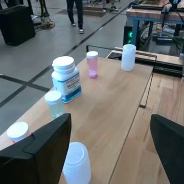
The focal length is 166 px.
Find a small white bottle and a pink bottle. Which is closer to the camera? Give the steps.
Small white bottle: at (76, 163), depth ≈ 17.9 cm
Pink bottle: at (92, 63), depth ≈ 39.0 cm
Depths: 17.9 < 39.0
Answer: small white bottle
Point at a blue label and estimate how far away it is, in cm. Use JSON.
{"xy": [66, 78], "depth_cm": 30.9}
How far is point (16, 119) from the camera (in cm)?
163.3
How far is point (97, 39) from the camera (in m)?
3.159
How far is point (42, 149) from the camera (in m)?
0.063
